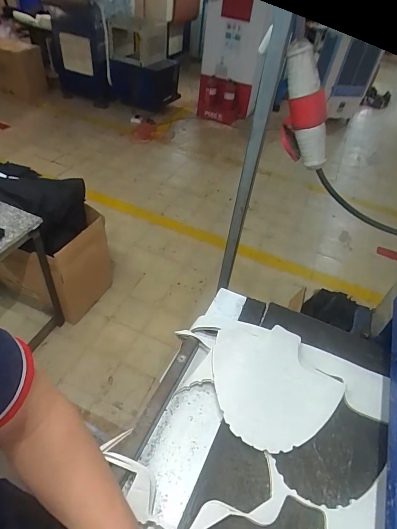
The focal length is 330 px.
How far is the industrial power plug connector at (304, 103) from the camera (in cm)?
66.4
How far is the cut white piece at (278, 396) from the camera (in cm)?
60.1
